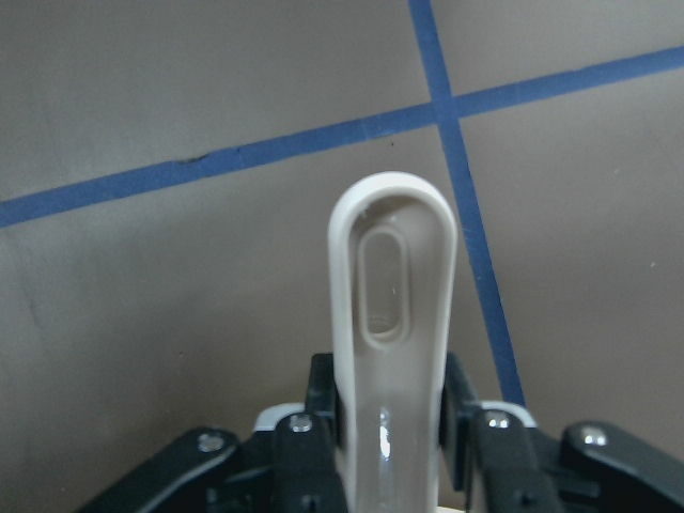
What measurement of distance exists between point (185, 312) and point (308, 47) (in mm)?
124

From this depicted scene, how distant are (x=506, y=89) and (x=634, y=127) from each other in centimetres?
6.4

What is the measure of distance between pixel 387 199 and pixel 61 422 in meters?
0.165

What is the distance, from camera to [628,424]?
0.236 meters

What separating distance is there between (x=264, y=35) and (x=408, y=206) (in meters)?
0.103

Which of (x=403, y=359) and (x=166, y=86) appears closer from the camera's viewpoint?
(x=403, y=359)

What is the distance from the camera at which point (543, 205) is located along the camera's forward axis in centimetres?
22.7

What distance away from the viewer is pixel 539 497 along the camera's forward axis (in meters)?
0.077

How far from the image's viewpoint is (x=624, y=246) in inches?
9.12

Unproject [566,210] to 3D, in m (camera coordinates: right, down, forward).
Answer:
(0.099, -0.021, 0.228)

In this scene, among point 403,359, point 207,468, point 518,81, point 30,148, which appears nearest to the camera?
point 207,468

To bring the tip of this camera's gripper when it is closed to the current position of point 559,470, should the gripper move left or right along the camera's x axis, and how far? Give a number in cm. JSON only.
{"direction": "right", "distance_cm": 2.4}

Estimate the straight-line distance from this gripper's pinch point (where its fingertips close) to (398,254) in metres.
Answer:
0.053

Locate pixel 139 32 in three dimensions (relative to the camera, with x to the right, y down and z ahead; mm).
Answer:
(-86, -91, 204)

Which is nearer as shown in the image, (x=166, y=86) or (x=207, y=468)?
(x=207, y=468)

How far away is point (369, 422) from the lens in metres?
0.160

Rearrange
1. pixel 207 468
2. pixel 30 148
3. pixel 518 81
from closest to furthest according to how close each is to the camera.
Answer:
pixel 207 468
pixel 30 148
pixel 518 81

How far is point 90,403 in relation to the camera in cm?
20.8

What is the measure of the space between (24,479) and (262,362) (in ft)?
0.357

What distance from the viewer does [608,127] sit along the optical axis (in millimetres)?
228

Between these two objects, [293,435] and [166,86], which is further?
[166,86]

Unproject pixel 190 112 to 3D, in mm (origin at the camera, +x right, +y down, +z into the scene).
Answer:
(-66, -59, 207)

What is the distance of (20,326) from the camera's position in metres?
0.203

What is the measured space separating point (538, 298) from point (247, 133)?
0.149m

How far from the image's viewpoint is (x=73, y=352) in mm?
206

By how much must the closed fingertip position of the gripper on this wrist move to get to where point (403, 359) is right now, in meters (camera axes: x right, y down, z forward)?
(0.005, -0.005, 0.001)

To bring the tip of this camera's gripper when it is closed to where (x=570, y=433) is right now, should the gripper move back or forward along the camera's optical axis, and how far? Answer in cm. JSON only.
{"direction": "back", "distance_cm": 5.2}
